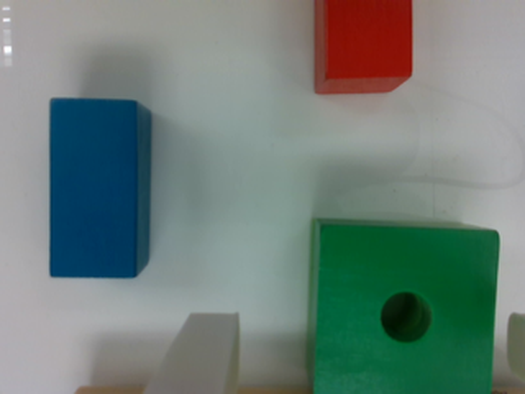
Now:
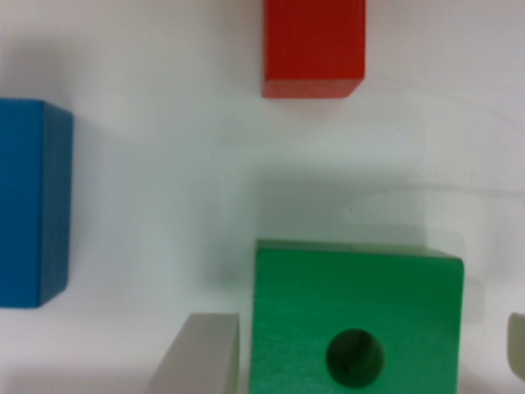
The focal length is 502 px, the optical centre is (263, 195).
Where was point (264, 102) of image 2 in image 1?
[318, 98]
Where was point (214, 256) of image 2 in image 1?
[274, 234]
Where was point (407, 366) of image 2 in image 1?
[451, 323]
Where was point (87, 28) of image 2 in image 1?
[162, 36]
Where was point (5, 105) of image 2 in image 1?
[106, 106]
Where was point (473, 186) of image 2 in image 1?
[503, 168]
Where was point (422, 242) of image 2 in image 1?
[458, 218]
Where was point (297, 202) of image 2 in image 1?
[347, 185]
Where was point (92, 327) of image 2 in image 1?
[170, 296]
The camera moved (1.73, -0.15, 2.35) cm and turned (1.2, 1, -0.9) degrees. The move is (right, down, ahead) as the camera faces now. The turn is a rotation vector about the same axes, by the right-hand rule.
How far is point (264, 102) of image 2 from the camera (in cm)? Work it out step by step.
Match in image 1: (318, 98)
Lens distortion: small
With the camera's turn undone = (318, 98) rotated by (-1.2, -1, 0.9) degrees = (310, 110)
Shift in x = 310 - 264 = 46 px
Pixels from centre = 310 - 263 = 47 px
Depth = (focal length * move right - pixels from centre * move ahead) / shift = (502 * 1.73 - 47 * 2.35) / 46 = (868.46 - 110.45) / 46 = 758.01 / 46 = 16.5 cm
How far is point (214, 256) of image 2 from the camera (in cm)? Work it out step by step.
Match in image 1: (274, 234)
Lens distortion: small
With the camera's turn undone = (274, 234) rotated by (-1.2, -1, 0.9) degrees = (265, 245)
Shift in x = 265 - 214 = 51 px
Pixels from centre = 265 - 263 = 2 px
Depth = (focal length * move right - pixels from centre * move ahead) / shift = (502 * 1.73 - 2 * 2.35) / 51 = (868.46 - 4.7) / 51 = 863.76 / 51 = 16.9 cm
